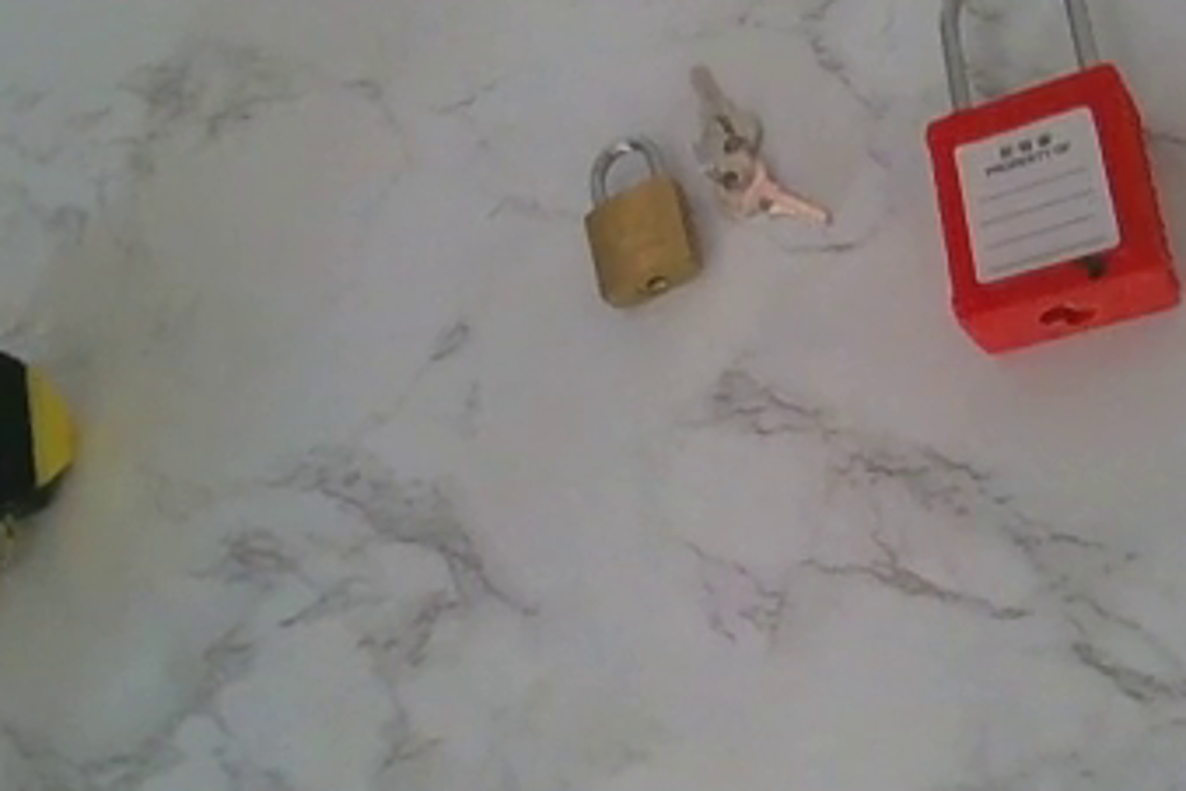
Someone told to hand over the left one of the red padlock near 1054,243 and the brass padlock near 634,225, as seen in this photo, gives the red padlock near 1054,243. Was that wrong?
Yes.

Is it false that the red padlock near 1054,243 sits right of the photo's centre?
No.

